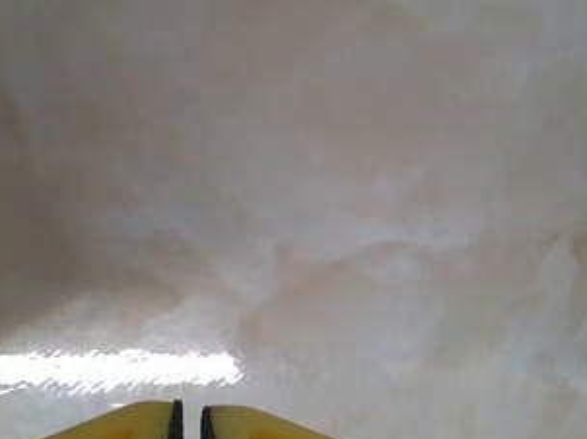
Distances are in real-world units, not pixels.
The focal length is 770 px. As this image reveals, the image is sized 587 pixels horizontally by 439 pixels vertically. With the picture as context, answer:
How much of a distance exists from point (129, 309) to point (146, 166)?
0.022m

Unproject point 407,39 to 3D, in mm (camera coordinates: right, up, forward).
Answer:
(18, 28, 121)

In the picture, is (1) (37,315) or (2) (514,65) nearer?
(1) (37,315)

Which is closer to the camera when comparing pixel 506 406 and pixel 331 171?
pixel 331 171

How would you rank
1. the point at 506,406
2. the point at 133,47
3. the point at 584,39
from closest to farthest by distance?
the point at 133,47 → the point at 584,39 → the point at 506,406

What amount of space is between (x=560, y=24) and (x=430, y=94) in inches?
1.17

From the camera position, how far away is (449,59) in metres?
0.127

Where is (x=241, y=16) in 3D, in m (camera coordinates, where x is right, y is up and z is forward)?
(-0.007, 0.028, 0.104)

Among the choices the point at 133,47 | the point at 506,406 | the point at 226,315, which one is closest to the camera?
the point at 133,47

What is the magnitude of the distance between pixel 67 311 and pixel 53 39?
38 mm

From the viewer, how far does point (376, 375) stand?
14.4 cm

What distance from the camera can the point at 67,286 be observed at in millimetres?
104

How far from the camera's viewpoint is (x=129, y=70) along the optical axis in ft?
0.322

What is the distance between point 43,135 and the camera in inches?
3.73

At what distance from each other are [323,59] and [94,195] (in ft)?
0.130

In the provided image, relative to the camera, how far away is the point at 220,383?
0.125m

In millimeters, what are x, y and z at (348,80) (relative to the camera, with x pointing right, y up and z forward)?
(8, 21, 118)

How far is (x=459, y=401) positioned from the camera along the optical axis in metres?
0.160

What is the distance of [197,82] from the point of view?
0.104 m

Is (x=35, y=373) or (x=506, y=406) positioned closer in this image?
(x=35, y=373)

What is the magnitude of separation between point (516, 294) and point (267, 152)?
0.068 meters

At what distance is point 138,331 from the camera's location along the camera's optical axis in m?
0.113
